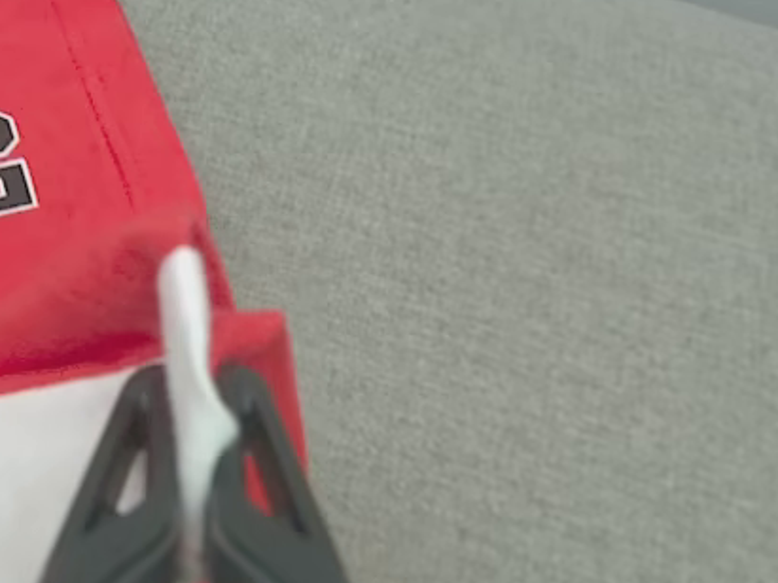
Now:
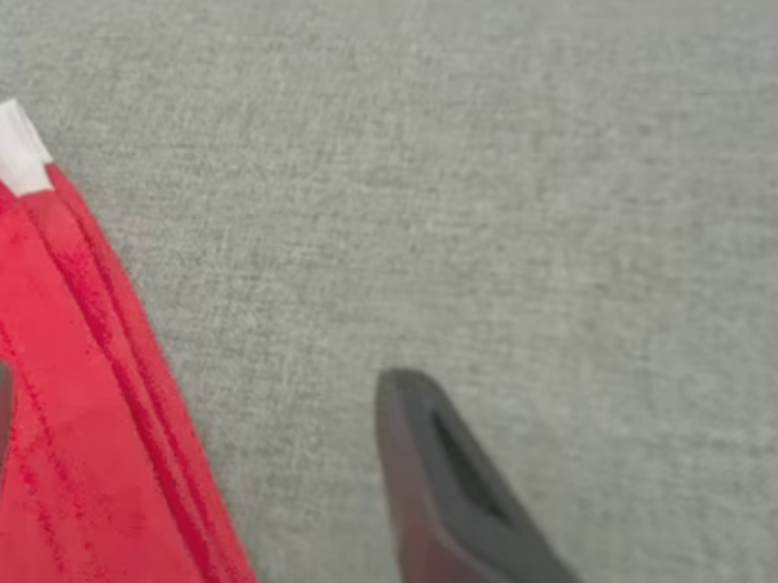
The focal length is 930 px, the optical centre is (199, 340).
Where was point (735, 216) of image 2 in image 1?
[456, 42]
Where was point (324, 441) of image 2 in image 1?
[223, 102]
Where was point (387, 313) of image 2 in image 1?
[266, 51]
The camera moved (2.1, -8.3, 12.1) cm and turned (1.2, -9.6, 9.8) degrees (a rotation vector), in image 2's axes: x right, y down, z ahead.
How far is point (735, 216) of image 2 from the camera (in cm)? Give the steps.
Match in image 1: (456, 42)
Lens distortion: small
Without the rotation = (456, 42) rotated by (-1.2, 9.6, -9.8) degrees = (573, -8)
Shift in y = -8 - 216 = -224 px
Pixels from centre = -8 - 340 = -348 px
Depth = (focal length * move down - pixels from centre * move ahead) / shift = (930 * (-8.3) - (-348) * 12.1) / (-224) = (-7719 - (-4210.8)) / (-224) = -3508.2 / (-224) = 15.7 cm
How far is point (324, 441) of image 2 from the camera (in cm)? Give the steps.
Match in image 1: (223, 102)
Lens distortion: small
Without the rotation = (223, 102) rotated by (-1.2, 9.6, -9.8) degrees = (340, 105)
Shift in y = 105 - 441 = -336 px
Pixels from centre = 105 - 340 = -235 px
Depth = (focal length * move down - pixels from centre * move ahead) / shift = (930 * (-8.3) - (-235) * 12.1) / (-336) = (-7719 - (-2843.5)) / (-336) = -4875.5 / (-336) = 14.5 cm
